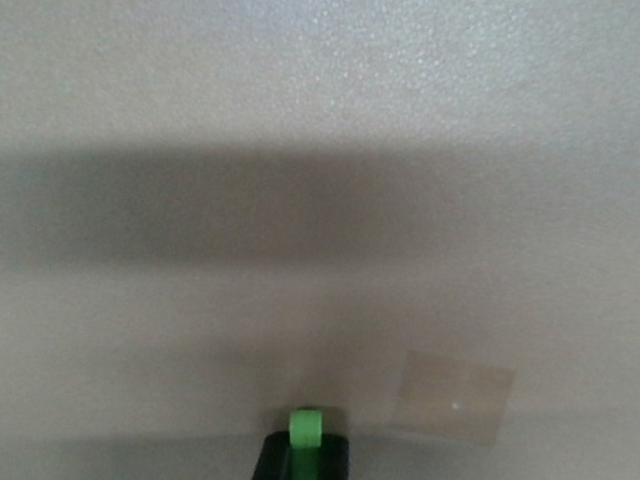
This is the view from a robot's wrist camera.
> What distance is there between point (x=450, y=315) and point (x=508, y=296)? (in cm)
1.6
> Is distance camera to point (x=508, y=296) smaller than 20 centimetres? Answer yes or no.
yes
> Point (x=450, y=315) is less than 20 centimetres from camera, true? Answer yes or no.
yes
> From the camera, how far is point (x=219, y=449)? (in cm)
15.8
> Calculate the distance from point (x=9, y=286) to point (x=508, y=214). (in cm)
13.0
